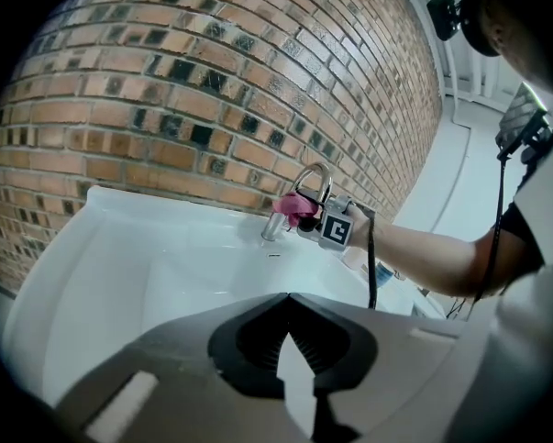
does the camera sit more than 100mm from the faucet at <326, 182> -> yes
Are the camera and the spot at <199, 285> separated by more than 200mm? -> yes
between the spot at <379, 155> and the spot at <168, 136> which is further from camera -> the spot at <379, 155>
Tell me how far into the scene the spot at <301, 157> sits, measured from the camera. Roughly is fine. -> 398mm
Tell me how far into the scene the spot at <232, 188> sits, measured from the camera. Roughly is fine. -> 366mm
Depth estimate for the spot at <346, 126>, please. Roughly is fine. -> 393mm
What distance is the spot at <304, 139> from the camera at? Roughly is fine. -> 369mm
